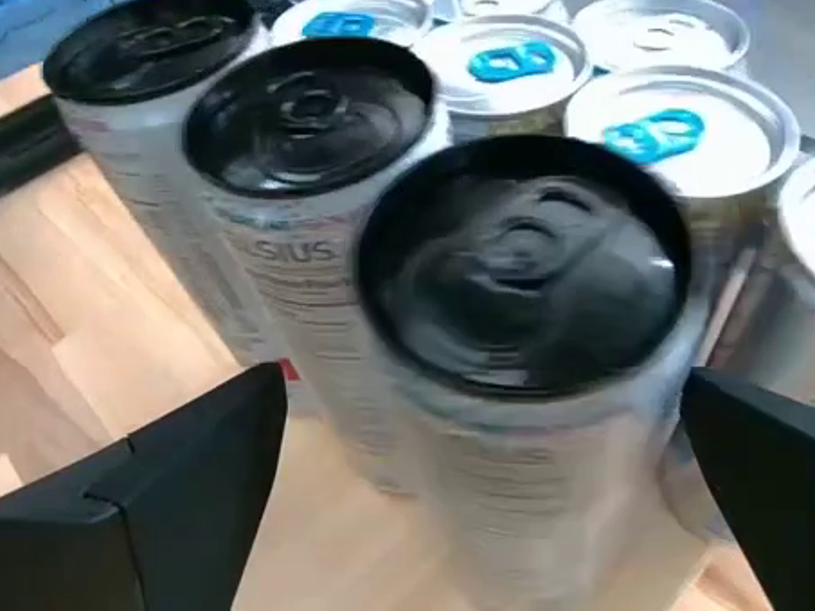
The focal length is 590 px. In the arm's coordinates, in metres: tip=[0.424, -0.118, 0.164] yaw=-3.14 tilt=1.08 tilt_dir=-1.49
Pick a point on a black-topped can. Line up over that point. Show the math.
Black-topped can: at (522, 277)
Going straight down, the gripper lands at: (499, 386)
Error right in the picture ≈ 0.005 m
Error up in the picture ≈ 0.002 m
Picture right, in the arm's axes = (cos(yaw), sin(yaw)) = (cos(-3.14), sin(-3.14)) = (-1.000, -0.002)
Picture up, in the arm's axes = (-sin(yaw), cos(yaw)) = (0.002, -1.000)
Move = error right × picture right + error up × picture up = 0.005 × (-1.000, -0.002) + 0.002 × (0.002, -1.000) = (-0.005, -0.002) m
New position = tip + move = (0.424, -0.118) + (-0.005, -0.002) = (0.419, -0.120) m
Length of the move = √((-0.005)² + (-0.002)²) = 0.005 m
Lined up already (within 0.02 m)? 0.005 < 0.02, so yes
